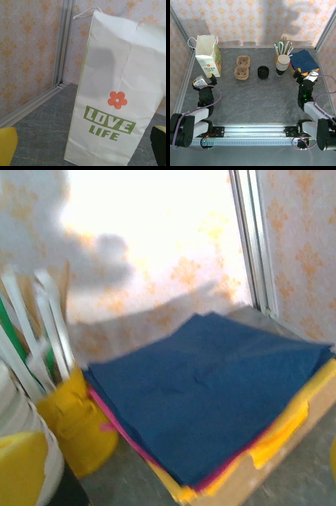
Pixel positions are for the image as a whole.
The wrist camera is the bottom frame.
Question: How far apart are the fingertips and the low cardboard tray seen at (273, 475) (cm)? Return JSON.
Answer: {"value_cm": 20.8}

